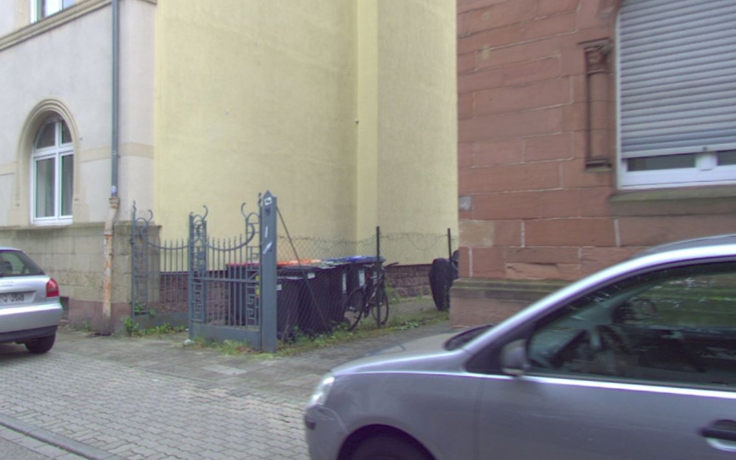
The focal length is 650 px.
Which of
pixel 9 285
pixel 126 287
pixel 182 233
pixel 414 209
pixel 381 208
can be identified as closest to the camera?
pixel 9 285

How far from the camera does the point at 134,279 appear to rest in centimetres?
951

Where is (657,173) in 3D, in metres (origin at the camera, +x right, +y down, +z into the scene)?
(2.43, -0.47, 5.91)

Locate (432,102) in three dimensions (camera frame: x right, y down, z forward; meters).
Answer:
(1.54, -3.09, 16.45)

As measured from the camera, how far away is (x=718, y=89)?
5646 millimetres

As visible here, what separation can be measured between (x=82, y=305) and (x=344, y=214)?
236 inches

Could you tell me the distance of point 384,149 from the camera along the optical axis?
47.9 ft

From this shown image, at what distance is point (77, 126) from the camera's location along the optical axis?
34.2 ft

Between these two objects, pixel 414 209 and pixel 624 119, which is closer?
pixel 624 119

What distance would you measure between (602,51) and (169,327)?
280 inches

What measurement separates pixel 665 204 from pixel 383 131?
30.8 feet

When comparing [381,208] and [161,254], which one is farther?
[381,208]

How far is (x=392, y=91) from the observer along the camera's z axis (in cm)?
1493

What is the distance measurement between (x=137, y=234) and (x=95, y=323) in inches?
63.5

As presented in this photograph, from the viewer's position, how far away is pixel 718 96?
222 inches

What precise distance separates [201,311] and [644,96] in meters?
7.15

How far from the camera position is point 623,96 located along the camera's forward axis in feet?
19.7

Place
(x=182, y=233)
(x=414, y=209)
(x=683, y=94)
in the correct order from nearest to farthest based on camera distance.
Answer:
(x=683, y=94) → (x=182, y=233) → (x=414, y=209)

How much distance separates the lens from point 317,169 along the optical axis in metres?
13.3

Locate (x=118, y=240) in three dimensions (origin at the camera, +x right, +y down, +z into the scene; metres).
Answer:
(-3.84, 0.16, 9.57)

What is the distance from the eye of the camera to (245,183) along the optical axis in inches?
454

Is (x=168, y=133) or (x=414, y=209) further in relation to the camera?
(x=414, y=209)

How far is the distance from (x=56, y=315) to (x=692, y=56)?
7.13 metres
